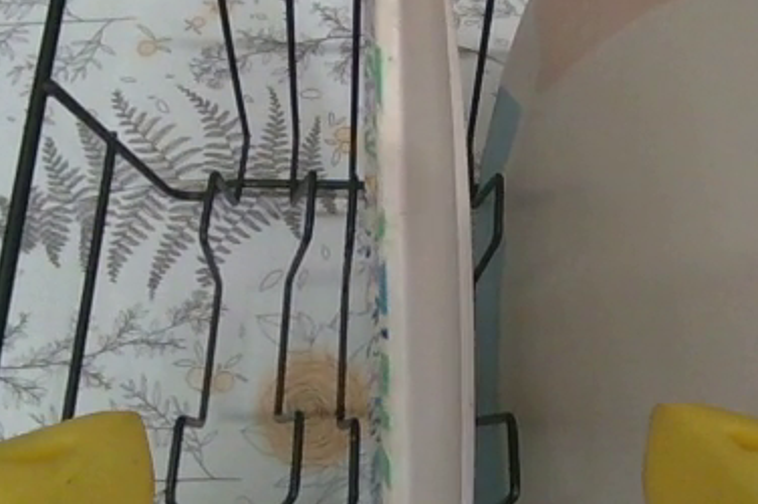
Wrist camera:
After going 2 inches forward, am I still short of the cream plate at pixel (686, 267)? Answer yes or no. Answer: Yes.
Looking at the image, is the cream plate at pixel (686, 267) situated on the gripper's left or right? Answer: right
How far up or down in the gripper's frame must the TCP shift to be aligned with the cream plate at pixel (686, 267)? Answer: Down by 1.1 inches.
